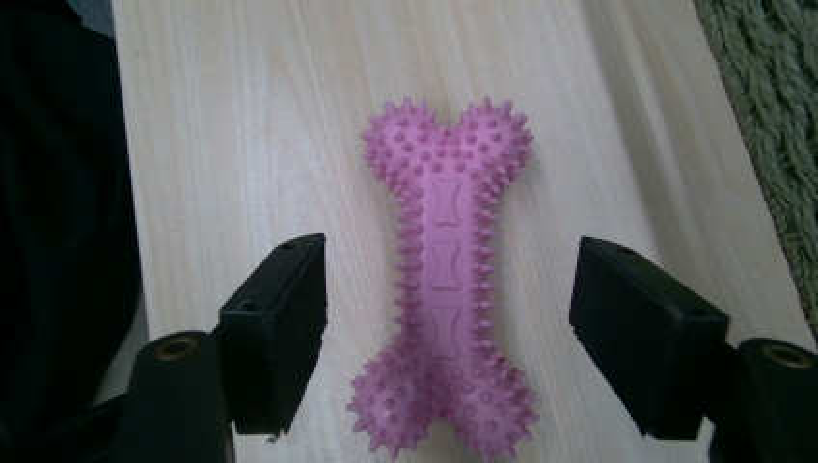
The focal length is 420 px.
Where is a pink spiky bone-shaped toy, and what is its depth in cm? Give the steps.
Location: (440, 377)
Edges: (442, 128), (442, 417)
Size in pixels = 417 - 128 = 289 px
Physical size ≈ 9.3 cm
Distance from the camera = focal length × physical size / size in pixels = 420 × 9.3 / 289 = 13.5 cm
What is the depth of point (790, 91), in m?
0.135
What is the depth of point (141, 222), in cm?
17.0
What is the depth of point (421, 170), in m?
0.139
